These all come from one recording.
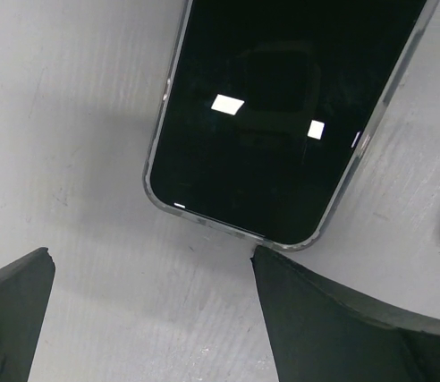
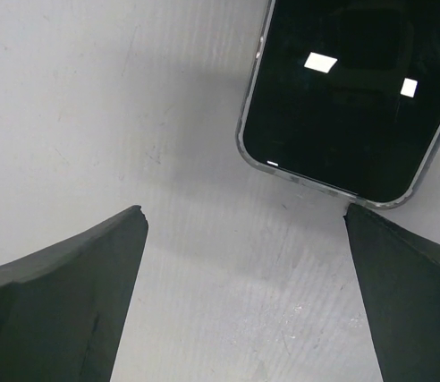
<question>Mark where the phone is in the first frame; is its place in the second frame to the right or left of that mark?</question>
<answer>right</answer>
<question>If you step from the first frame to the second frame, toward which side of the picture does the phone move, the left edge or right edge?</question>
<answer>right edge</answer>
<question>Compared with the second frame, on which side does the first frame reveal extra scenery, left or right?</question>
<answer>right</answer>
